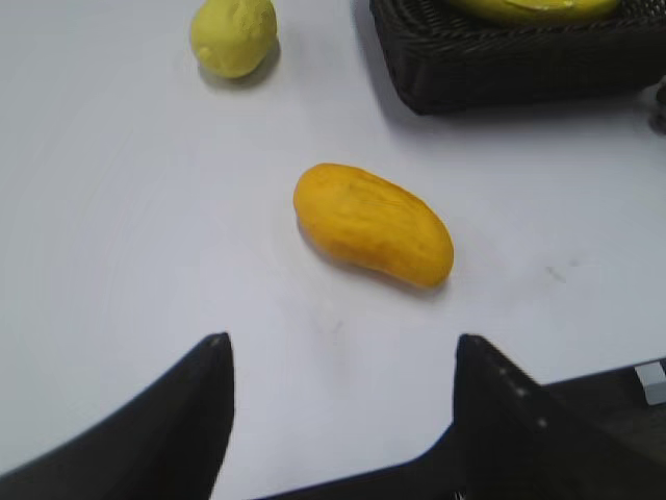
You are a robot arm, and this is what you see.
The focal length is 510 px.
The camera is separated from the yellow-orange oval fruit at <374, 223> by 33 centimetres.
The camera is separated from the point at <271, 358> by 33 centimetres.
The camera is separated from the point at <105, 243> by 36 centimetres.
The camera is separated from the pale-yellow lemon-like fruit at <234, 35> by 39 centimetres.
The camera is separated from the point at <427, 355> by 34 centimetres.
The camera is separated from the point at <413, 175> by 41 centimetres.
Between the point at <262, 165> and the point at <76, 282>, the one more in the foreground is the point at <76, 282>.
The distance separating the pale-yellow lemon-like fruit at <234, 35> and the point at <413, 175> is roughly 18 centimetres.
